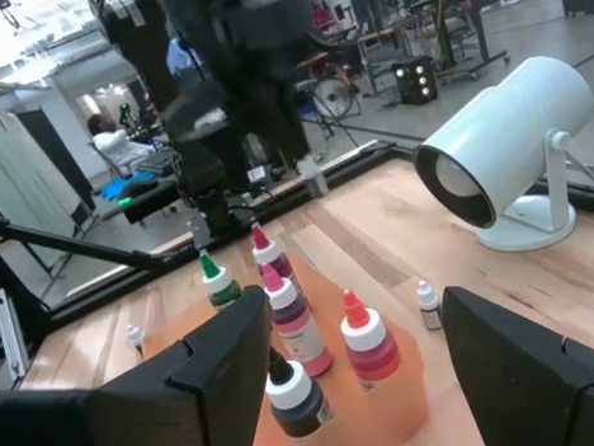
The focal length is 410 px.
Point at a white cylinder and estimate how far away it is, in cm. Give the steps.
Location: (479, 159)
Opposite edges: (472, 99), (544, 171)
Apparent size = √((544 - 472)² + (171 - 99)²) = 102 px
Physical size ≈ 9.7 cm
Depth = focal length · physical size / apparent size = 410 · 9.7 / 102 = 39.0 cm
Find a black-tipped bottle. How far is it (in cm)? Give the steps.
Location: (301, 411)
Opposite edges: (271, 403), (308, 378)
Apparent size = √((308 - 271)² + (403 - 378)²) = 45 px
Physical size ≈ 2.7 cm
Depth = focal length · physical size / apparent size = 410 · 2.7 / 45 = 24.6 cm
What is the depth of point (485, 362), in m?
0.084
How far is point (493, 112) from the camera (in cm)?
38.3
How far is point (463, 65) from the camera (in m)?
4.243
